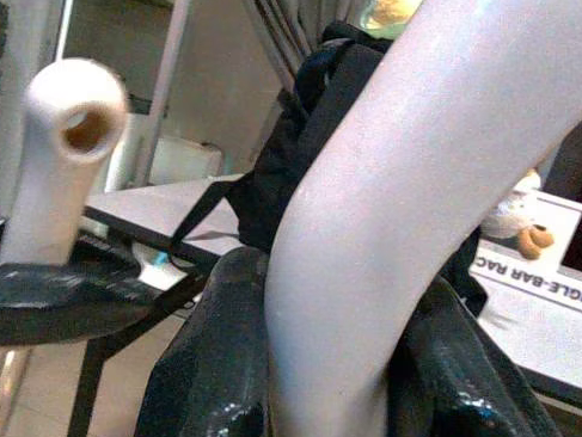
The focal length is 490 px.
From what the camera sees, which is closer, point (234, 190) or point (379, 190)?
point (379, 190)

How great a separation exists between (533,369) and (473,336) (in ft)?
1.61

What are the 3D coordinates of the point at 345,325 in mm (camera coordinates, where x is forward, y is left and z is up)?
(65, -7, -14)

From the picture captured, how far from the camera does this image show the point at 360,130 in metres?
0.06

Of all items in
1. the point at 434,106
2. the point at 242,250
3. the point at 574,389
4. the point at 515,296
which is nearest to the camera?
the point at 434,106

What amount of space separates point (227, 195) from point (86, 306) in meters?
0.44

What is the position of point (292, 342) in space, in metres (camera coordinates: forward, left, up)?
(0.068, 0.000, -0.017)

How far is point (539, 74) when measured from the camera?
0.188ft

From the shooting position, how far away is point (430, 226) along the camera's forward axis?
0.204 ft

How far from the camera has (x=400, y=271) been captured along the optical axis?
2.50 inches

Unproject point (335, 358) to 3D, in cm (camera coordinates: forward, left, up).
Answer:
(6.6, -0.6, -1.9)

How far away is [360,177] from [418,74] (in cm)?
1.5

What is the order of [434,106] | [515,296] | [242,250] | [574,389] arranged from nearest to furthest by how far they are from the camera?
[434,106], [242,250], [574,389], [515,296]

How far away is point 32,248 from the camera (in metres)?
0.16

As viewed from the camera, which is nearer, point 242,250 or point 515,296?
point 242,250

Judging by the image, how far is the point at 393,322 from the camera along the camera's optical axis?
0.07 m

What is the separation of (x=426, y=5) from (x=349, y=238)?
32mm

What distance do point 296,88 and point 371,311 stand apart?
1.604 ft

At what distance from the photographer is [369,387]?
0.07 metres

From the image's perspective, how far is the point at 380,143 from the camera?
6.2 cm

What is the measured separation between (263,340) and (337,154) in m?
0.03

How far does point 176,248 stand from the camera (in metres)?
0.56

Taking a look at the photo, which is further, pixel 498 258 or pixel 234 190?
pixel 498 258
